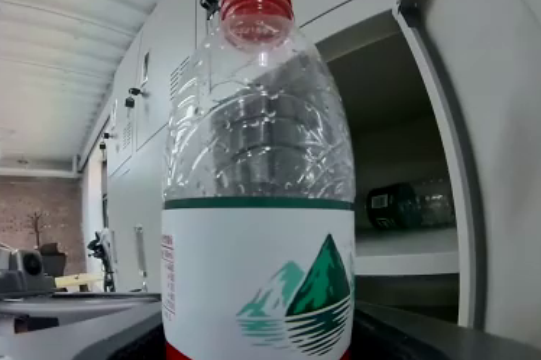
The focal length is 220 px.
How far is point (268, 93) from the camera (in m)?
0.065
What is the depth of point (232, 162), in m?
0.060
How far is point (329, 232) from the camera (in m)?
0.062
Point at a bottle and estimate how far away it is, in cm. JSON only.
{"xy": [261, 174], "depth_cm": 5.9}
